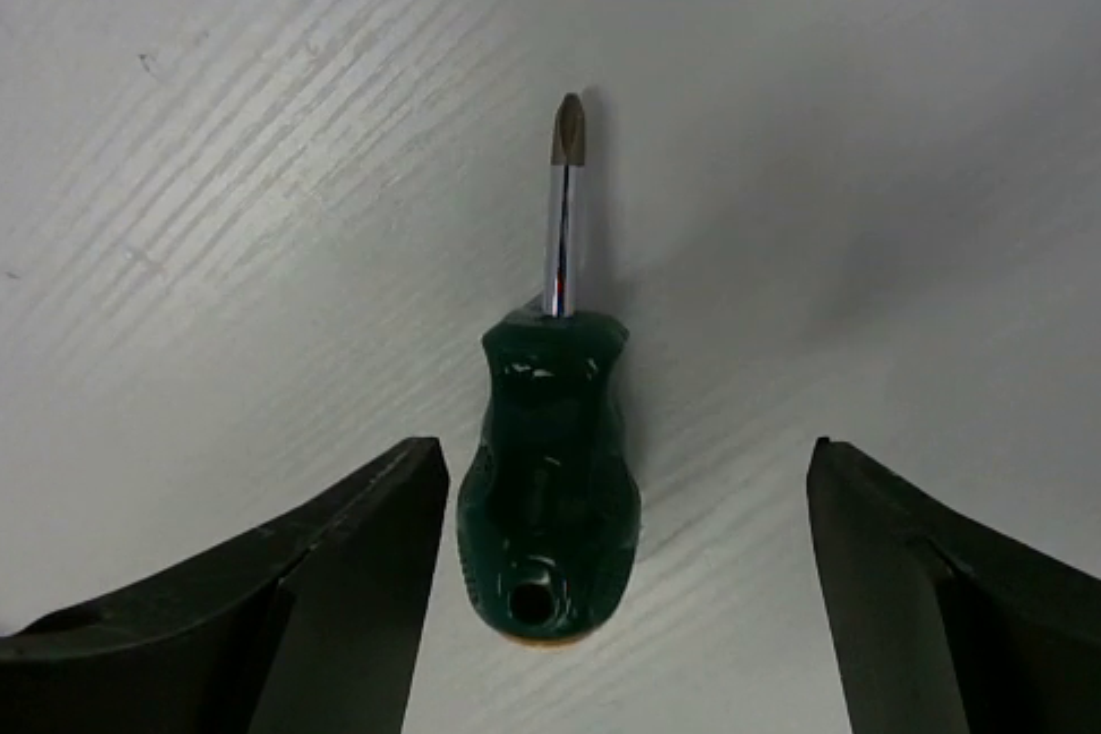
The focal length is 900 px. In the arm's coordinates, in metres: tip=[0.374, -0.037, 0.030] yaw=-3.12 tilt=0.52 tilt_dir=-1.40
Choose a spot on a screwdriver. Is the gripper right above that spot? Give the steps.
Screwdriver: pixel (547, 494)
Where the gripper would land: (626, 437)
Error right in the picture ≈ -0.012 m
Error up in the picture ≈ -0.006 m
Picture right, in the arm's axes = (cos(yaw), sin(yaw)) = (cos(-3.12), sin(-3.12)) = (-1.000, -0.022)
Picture up, in the arm's axes = (-sin(yaw), cos(yaw)) = (0.022, -1.000)
Move = error right × picture right + error up × picture up = -0.012 × (-1.000, -0.022) + (-0.006) × (0.022, -1.000) = (0.012, 0.006) m
Goal = tip + move = (0.374, -0.037) + (0.012, 0.006) = (0.386, -0.031) m
Distance to move = √(0.012² + 0.006²) = 0.013 m
Lined up (within 0.02 m)? 0.013 < 0.02, so yes
